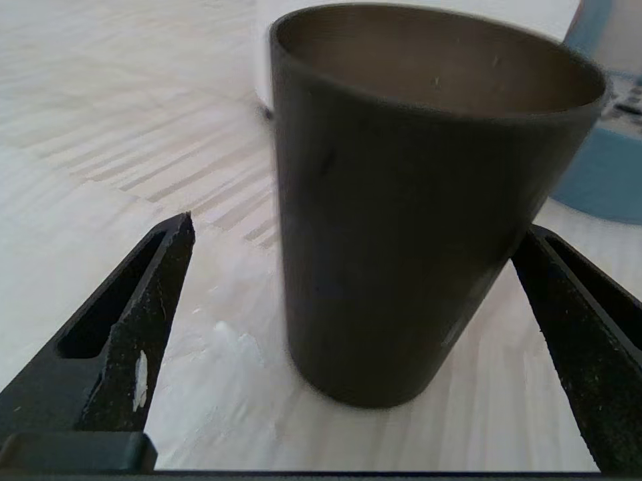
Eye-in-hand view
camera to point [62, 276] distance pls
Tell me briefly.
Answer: 8.9 inches, roughly.
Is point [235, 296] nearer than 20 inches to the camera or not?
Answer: yep
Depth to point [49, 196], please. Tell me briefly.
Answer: 10.9 inches from the camera.
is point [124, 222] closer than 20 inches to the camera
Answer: yep
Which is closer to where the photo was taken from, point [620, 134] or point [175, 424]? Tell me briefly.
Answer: The nearer one is point [175, 424].
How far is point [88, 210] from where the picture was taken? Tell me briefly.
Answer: I'd say 10.6 inches.
